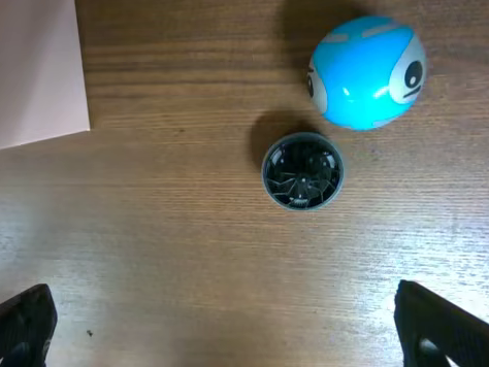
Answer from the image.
[request] Would the blue ball be right of centre in a horizontally flipped copy of this image?
[reply] No.
[request] Which direction, left or right, would you tug the blue ball to get it farther from the middle of the image?
[reply] Right.
